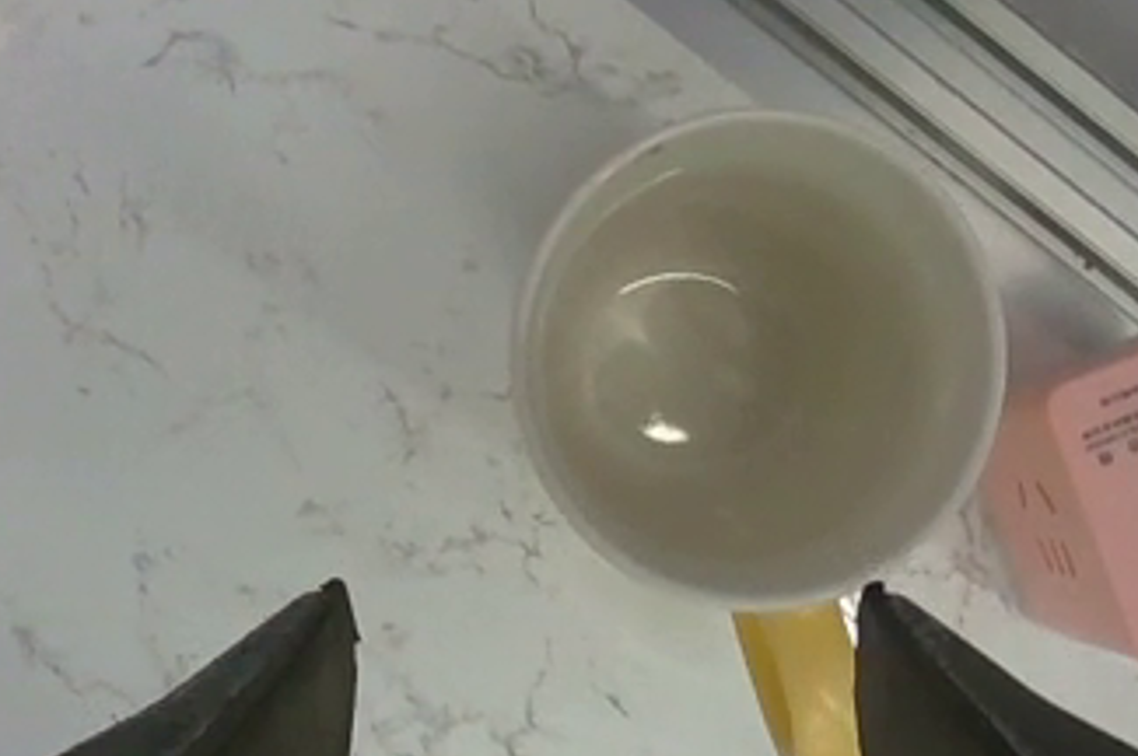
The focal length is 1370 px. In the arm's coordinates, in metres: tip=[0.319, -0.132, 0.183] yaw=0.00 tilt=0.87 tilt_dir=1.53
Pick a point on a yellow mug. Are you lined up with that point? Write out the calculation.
Yellow mug: at (758, 334)
Going straight down, the gripper lands at: (564, 523)
Error right in the image ~ 0.044 m
Error up in the image ~ 0.043 m
Image right, in the arm's axes = (cos(yaw), sin(yaw)) = (cos(0.00), sin(0.00)) = (1.000, 0.000)
Image up, in the arm's axes = (-sin(yaw), cos(yaw)) = (0.000, 1.000)
Move = error right * image right + error up * image up = 0.044 * (1.000, 0.000) + 0.043 * (0.000, 1.000) = (0.044, 0.043) m
Target = tip + move = (0.319, -0.132) + (0.044, 0.043) = (0.363, -0.089) m
Length of the move = sqrt(0.044**2 + 0.043**2) = 0.062 m
Lined up (within 0.02 m)? 0.062 >= 0.02, so no
